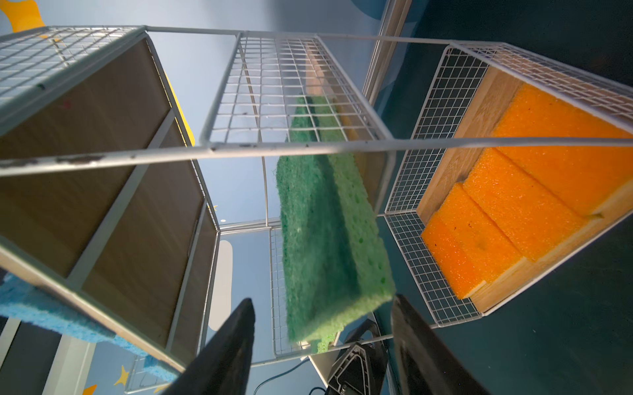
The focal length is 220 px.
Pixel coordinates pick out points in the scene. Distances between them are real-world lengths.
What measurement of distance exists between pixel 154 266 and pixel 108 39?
6.87 inches

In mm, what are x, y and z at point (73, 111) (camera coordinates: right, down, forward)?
(-138, -40, 125)

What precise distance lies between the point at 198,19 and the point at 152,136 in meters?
0.261

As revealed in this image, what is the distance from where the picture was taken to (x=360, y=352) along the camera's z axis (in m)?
0.295

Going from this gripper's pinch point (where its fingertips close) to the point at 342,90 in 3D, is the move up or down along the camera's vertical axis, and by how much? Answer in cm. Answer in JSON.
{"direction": "up", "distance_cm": 10.8}

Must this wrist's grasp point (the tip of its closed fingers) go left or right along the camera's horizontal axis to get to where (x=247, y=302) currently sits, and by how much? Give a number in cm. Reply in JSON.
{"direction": "left", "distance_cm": 2.8}

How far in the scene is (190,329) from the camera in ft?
0.826

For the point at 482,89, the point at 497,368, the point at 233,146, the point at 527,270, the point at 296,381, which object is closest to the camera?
the point at 233,146

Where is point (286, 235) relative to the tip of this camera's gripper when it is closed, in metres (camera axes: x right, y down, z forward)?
(-0.020, -0.022, 0.044)

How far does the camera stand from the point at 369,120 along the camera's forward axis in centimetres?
11.2

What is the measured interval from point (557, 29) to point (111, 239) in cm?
42.9

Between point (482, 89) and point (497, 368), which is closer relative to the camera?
point (482, 89)

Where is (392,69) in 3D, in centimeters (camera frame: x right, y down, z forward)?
(16.5, -23.7, 48.4)

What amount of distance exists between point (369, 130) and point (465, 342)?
44.4 cm

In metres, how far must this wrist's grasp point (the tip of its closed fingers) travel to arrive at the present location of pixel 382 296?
0.030

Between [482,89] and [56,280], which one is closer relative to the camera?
[56,280]

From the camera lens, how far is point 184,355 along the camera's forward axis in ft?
0.771

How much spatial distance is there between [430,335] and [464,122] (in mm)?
343

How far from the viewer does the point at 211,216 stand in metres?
0.359

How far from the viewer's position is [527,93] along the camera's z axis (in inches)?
9.08

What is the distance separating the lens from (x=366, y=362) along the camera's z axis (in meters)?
0.291

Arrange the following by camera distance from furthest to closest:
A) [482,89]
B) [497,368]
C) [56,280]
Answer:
[497,368], [482,89], [56,280]

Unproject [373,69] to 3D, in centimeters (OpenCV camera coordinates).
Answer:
(11.1, -21.3, 43.3)

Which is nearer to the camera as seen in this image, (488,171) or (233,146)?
(233,146)

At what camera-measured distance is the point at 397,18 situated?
0.367m

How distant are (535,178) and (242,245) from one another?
965 mm

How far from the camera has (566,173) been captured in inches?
8.14
